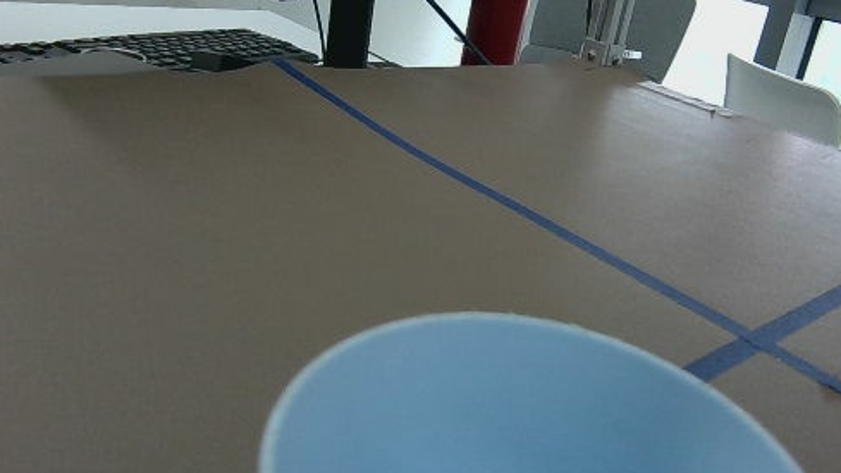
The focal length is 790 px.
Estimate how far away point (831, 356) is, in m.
0.332
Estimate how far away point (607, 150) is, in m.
0.564
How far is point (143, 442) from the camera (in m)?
0.214
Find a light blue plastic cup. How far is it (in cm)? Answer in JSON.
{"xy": [470, 442], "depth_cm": 17.5}
